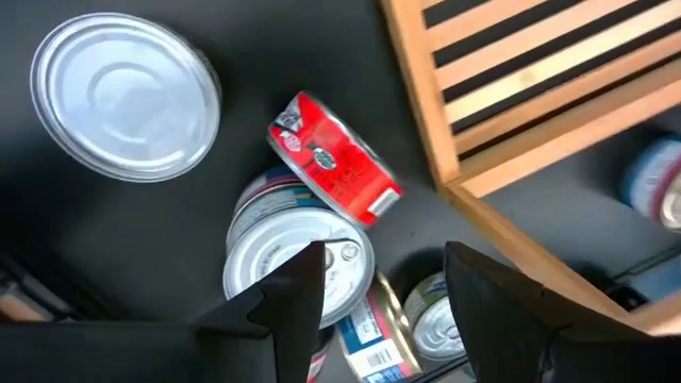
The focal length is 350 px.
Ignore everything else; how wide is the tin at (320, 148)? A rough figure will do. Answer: 34 millimeters
